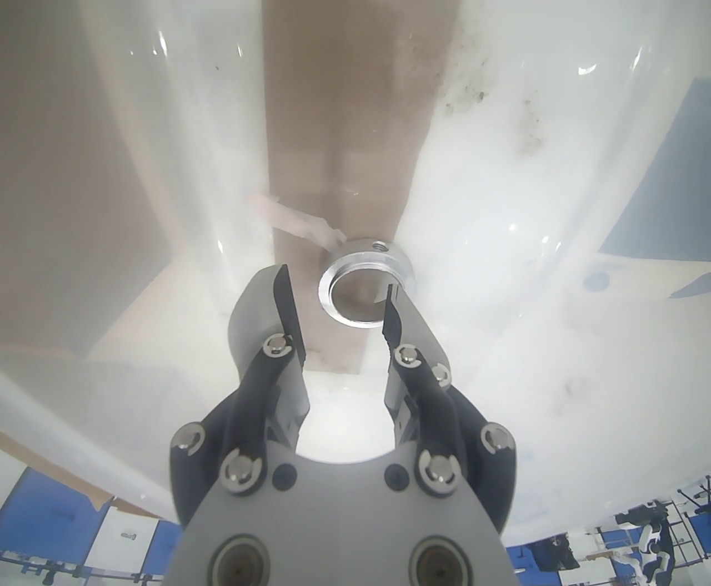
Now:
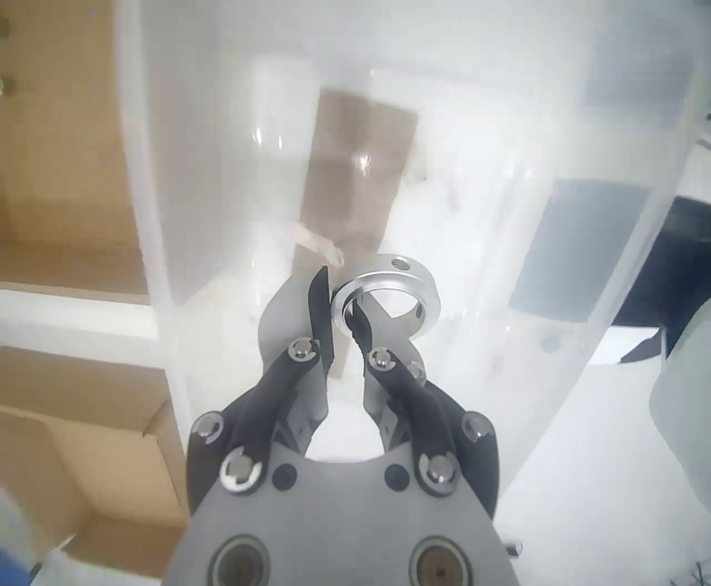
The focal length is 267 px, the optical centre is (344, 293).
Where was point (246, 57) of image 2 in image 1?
out of view
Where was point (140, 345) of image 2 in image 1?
[122, 349]
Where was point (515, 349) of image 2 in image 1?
[585, 345]
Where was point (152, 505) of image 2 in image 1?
hidden
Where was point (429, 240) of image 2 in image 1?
[480, 207]
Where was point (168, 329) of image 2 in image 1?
[144, 332]
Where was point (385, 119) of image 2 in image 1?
out of view
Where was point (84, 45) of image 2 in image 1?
out of view
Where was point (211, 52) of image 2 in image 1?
out of view
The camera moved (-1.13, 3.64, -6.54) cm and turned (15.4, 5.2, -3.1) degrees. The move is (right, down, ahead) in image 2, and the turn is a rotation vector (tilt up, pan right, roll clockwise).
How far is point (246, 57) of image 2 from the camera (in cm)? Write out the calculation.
Match in image 1: out of view, so can't triangulate
Estimated depth ≈ 15.1 cm
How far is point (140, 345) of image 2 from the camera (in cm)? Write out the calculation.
Match in image 1: (122, 349)
Lens distortion: too large to triangulate
Estimated depth ≈ 23.3 cm
